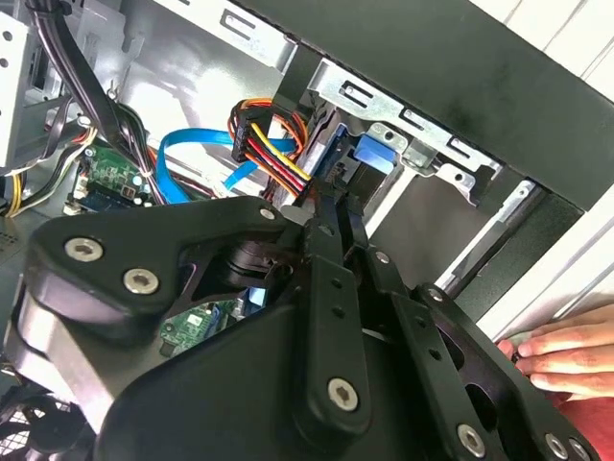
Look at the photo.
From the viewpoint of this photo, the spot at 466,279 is 6.7 in away.
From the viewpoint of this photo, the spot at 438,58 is 5.0 in away.
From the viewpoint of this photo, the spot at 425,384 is 3.0 in away.
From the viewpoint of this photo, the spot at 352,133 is 6.2 in away.
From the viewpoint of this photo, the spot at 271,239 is 4.4 in away.
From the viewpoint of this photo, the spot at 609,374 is 13.6 in away.
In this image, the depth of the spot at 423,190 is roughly 10.9 in.
